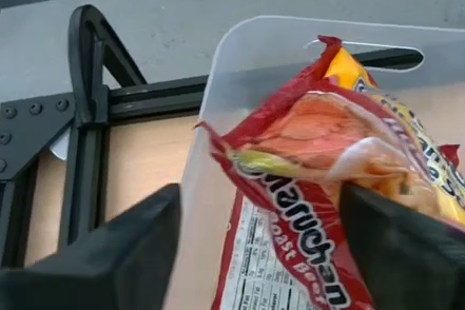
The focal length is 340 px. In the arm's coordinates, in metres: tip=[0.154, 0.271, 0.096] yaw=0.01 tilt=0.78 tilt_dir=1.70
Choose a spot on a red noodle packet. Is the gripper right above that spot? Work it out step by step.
Red noodle packet: at (313, 193)
Going straight down, the gripper lands at: (263, 207)
Offset right in the picture ≈ 0.016 m
Offset up in the picture ≈ 0.003 m
Picture right, in the arm's axes = (cos(yaw), sin(yaw)) = (cos(0.01), sin(0.01)) = (1.000, 0.010)
Picture up, in the arm's axes = (-sin(yaw), cos(yaw)) = (-0.010, 1.000)
Move = offset right × picture right + offset up × picture up = 0.016 × (1.000, 0.010) + 0.003 × (-0.010, 1.000) = (0.016, 0.003) m
Goal = tip + move = (0.154, 0.271) + (0.016, 0.003) = (0.170, 0.274) m
Distance to move = √(0.016² + 0.003²) = 0.016 m
Lined up (within 0.02 m)? 0.016 < 0.02, so yes
